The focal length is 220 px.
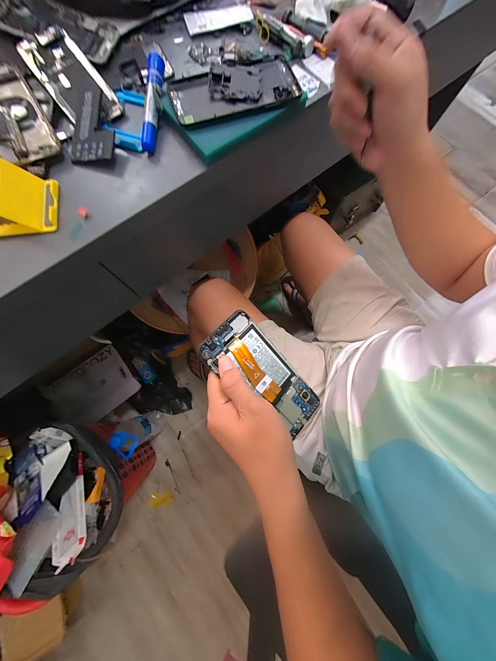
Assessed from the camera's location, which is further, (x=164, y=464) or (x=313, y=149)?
(x=164, y=464)

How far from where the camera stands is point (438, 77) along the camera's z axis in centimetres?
50.8

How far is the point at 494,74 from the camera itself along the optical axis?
1389 mm

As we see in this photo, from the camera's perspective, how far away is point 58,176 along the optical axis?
0.277 m

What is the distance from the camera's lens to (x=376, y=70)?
21.2 centimetres

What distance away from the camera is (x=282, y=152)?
1.195 feet

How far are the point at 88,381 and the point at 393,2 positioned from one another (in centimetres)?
115.2

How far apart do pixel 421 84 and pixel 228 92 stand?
8.52 inches

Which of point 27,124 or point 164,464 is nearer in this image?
point 27,124

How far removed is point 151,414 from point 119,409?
0.137 meters

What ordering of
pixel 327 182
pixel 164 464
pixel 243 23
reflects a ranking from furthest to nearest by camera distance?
pixel 164 464, pixel 327 182, pixel 243 23

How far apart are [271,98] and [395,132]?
161mm

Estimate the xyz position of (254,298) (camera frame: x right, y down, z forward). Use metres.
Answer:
(0.027, -0.147, 1.009)

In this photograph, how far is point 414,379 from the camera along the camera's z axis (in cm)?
26.8

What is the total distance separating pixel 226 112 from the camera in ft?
0.937

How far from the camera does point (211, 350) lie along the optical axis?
24.4 cm

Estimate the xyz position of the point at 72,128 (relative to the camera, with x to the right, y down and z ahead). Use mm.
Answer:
(-230, -265, 293)

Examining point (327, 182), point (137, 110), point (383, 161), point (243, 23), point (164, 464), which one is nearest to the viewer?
point (383, 161)

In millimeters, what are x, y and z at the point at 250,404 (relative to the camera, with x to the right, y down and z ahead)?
(3, 71, 213)

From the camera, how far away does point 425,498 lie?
0.511 ft

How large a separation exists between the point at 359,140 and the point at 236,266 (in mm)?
480

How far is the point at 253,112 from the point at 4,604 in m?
1.000
